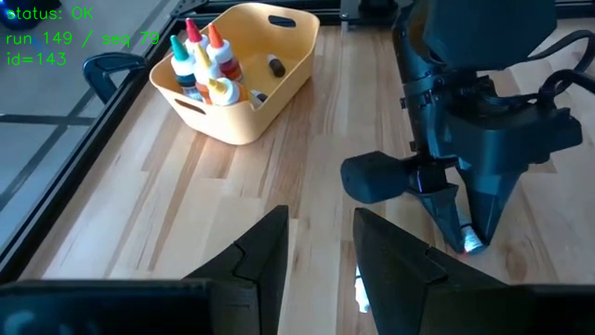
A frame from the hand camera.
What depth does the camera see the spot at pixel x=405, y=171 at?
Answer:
Around 235 mm.
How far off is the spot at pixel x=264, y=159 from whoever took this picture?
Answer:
Estimated at 363 mm.
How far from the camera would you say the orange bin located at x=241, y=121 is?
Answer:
338 mm from the camera.
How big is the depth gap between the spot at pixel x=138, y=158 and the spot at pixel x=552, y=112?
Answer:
The spot at pixel x=138, y=158 is farther by 206 mm.
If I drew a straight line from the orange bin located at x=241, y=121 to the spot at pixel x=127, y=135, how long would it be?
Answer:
About 187 mm.
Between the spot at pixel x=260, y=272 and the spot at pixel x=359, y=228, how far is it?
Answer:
Best guess: 44 mm.
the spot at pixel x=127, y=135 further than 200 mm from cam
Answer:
yes
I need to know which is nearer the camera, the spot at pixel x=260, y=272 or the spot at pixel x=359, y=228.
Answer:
Should be the spot at pixel x=260, y=272.
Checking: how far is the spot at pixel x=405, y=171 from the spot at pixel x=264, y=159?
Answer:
It's about 180 mm.
